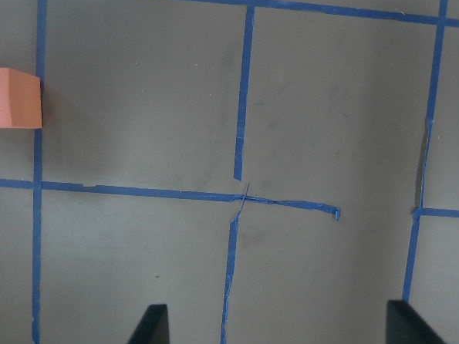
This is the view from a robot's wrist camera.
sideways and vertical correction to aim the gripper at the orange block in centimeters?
Left: 26.0 cm; up: 13.5 cm.
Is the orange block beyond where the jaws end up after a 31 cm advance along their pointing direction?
No.
